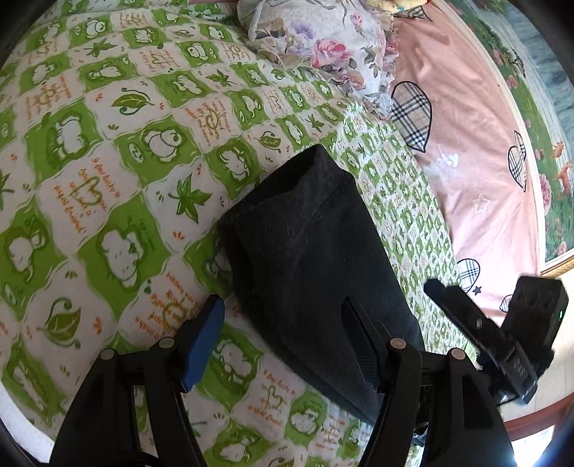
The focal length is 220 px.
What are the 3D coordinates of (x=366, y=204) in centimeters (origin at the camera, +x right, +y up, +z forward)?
(11.7, 5.2, 28.9)

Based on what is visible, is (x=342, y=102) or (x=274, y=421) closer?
(x=274, y=421)

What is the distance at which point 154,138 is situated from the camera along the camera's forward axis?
106mm

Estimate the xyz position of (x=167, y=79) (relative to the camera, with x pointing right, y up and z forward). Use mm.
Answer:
(-87, 122, 117)

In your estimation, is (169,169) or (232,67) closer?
(169,169)

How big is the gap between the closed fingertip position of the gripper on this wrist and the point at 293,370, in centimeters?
5.3

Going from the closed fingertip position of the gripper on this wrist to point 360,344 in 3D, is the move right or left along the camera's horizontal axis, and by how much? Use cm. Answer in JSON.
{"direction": "right", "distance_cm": 3.5}

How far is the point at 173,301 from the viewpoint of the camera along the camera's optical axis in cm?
9.9

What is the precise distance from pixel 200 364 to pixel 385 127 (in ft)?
1.75

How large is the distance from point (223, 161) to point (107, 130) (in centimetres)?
8.2

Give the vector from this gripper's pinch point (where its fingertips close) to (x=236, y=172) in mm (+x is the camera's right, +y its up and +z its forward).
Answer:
(-32, 83, 16)

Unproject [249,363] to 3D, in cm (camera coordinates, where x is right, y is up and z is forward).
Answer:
(-1.9, -7.1, 11.5)

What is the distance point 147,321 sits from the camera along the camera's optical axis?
0.283ft

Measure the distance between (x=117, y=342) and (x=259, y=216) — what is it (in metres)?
0.10

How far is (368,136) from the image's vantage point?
34.4 cm

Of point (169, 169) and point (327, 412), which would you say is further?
point (327, 412)

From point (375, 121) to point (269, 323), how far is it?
1.452ft

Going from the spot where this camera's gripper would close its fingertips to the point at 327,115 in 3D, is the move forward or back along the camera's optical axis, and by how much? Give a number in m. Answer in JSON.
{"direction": "forward", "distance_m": 0.132}

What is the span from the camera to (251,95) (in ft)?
0.58

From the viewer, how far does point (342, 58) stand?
0.907 ft

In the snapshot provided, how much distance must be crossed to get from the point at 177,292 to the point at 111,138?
9.5cm

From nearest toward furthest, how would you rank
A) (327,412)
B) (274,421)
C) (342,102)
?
(274,421) → (327,412) → (342,102)

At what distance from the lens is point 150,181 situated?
0.10 metres

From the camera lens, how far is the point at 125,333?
7.6 centimetres

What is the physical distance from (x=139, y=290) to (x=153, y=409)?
0.201 feet

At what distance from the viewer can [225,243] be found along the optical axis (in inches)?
5.05

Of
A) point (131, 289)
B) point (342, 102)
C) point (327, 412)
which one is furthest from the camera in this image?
point (342, 102)
